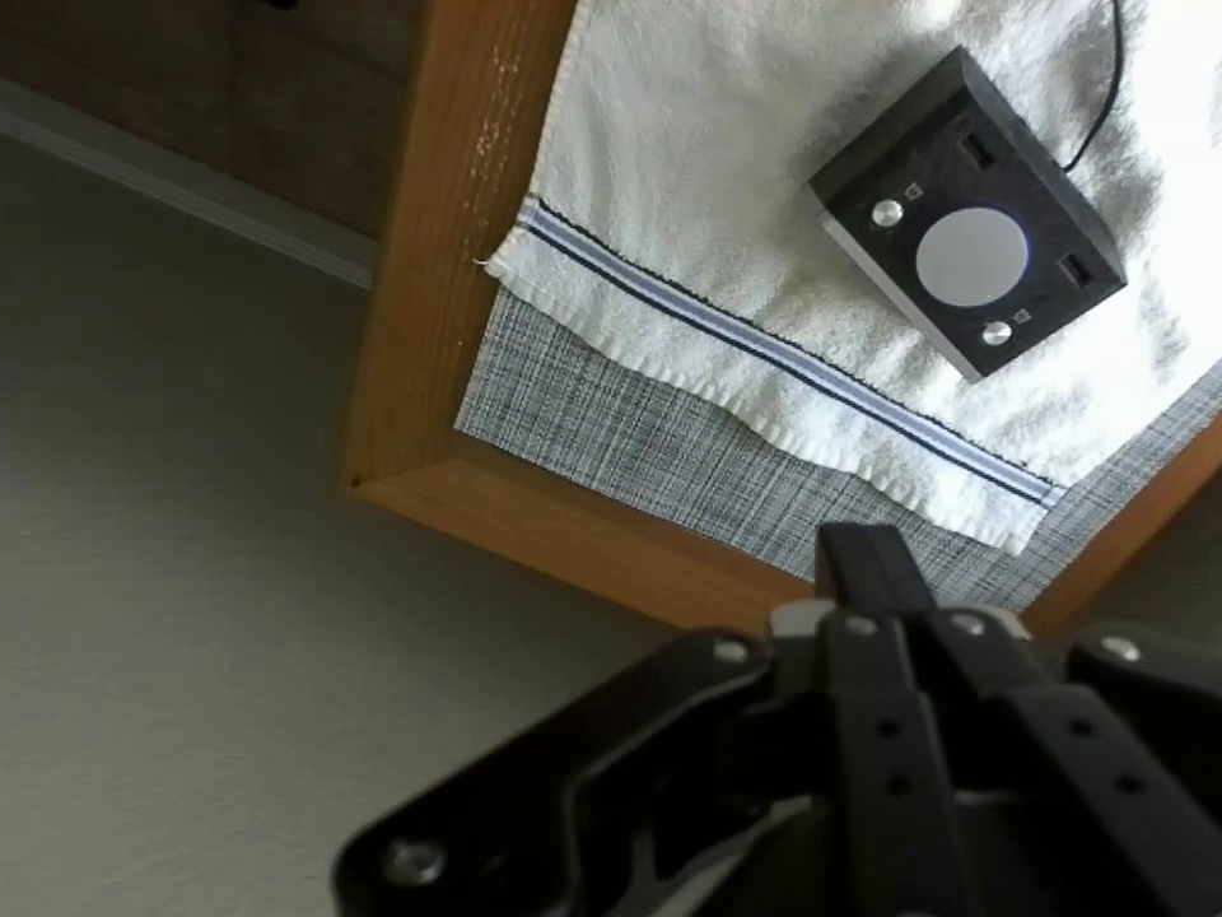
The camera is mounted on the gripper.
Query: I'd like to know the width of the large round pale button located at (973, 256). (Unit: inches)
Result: 1.6in
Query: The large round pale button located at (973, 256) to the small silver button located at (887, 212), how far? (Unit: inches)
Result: 1.4in
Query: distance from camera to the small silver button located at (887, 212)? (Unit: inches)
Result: 13.3in
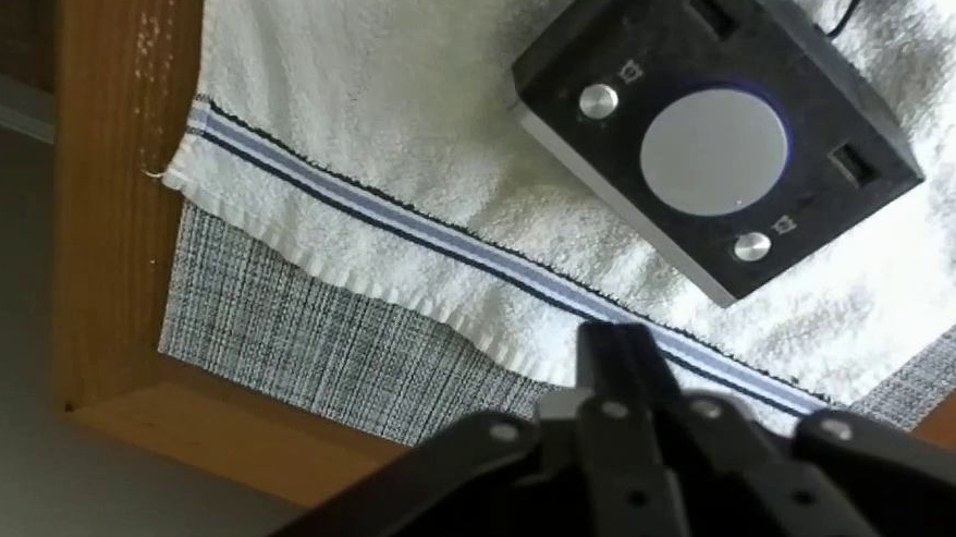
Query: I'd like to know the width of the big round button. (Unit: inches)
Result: 1.6in
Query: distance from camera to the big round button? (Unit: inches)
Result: 8.6in
